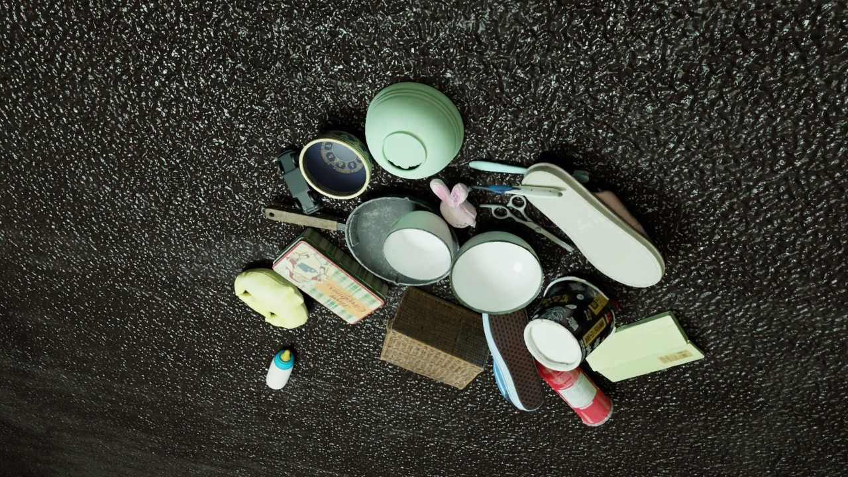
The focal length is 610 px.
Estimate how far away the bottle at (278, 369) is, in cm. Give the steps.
Endpoints: (288, 349), (272, 389)
Physical size: about 9.9 cm
Apparent size = sqrt((288 - 272)^2 + (389 - 349)^2) = 43 px
Depth = focal length * physical size / apparent size = 610 * 9.9 / 43 = 140.4 cm
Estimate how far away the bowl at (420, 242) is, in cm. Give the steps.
Endpoints: (382, 247), (457, 247)
Physical size: about 12.2 cm
Apparent size = 457 - 382 = 75 px
Depth = focal length * physical size / apparent size = 610 * 12.2 / 75 = 99.2 cm
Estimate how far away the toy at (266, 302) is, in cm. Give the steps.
Endpoints: (242, 271), (304, 324)
Physical size: about 16.4 cm
Apparent size = sqrt((304 - 242)^2 + (324 - 271)^2) = 82 px
Depth = focal length * physical size / apparent size = 610 * 16.4 / 82 = 122.0 cm
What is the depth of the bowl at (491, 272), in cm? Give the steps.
Endpoints: (449, 274), (543, 274)
Physical size: about 15.8 cm
Apparent size = 543 - 449 = 94 px
Depth = focal length * physical size / apparent size = 610 * 15.8 / 94 = 102.5 cm
